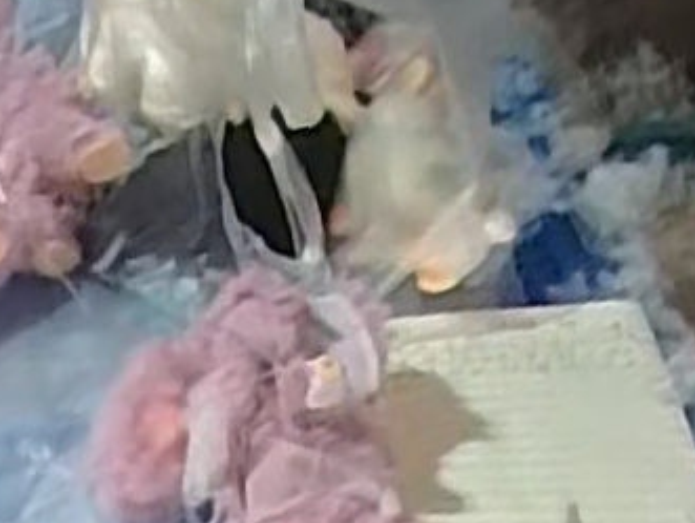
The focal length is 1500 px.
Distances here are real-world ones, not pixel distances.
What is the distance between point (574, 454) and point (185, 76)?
9.35 inches

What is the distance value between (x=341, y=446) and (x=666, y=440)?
0.519ft

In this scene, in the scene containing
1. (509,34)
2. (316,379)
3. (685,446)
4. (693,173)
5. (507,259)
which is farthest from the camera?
(693,173)

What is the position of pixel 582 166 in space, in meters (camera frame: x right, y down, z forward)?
(0.125, -0.050, 0.809)

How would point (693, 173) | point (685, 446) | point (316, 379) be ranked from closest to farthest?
1. point (316, 379)
2. point (685, 446)
3. point (693, 173)

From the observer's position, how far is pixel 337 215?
71.5cm

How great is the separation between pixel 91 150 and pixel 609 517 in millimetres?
294

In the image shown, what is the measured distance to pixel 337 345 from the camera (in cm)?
60.8

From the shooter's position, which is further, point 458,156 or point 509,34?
point 509,34

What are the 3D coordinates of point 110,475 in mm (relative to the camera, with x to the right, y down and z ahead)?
(-94, 85, 591)

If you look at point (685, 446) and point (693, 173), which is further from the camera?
point (693, 173)

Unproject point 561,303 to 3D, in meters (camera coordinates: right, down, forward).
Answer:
(0.102, 0.020, 0.723)

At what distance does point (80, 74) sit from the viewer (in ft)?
2.468

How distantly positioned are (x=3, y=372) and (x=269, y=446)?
0.537ft

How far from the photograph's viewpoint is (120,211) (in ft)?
2.366

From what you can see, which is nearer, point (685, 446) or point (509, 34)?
point (685, 446)

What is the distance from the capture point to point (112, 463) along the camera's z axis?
0.581m

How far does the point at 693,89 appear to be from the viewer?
172.4 cm

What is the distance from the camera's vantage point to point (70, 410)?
2.118 feet

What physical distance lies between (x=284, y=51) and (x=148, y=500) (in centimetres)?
19.8

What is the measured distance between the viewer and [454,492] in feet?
2.038

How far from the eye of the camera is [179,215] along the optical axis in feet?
2.353

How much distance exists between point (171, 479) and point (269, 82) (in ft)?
0.598
